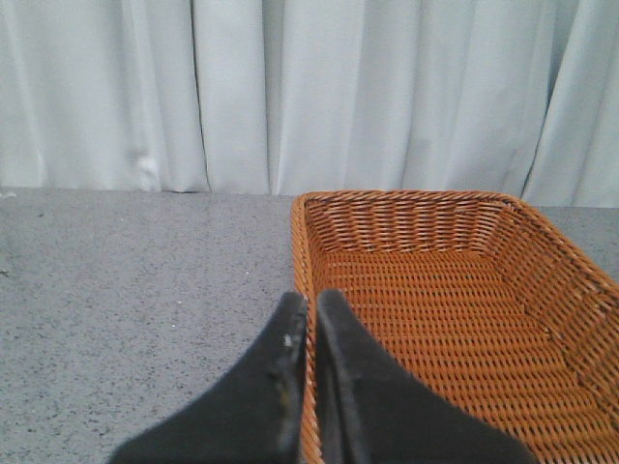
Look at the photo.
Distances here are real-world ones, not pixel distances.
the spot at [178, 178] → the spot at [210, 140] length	0.071 m
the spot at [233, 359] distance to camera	0.365 m
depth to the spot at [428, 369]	0.348 m
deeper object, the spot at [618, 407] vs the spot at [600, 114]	The spot at [600, 114]
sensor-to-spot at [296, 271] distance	0.360 m
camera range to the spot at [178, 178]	0.634 m
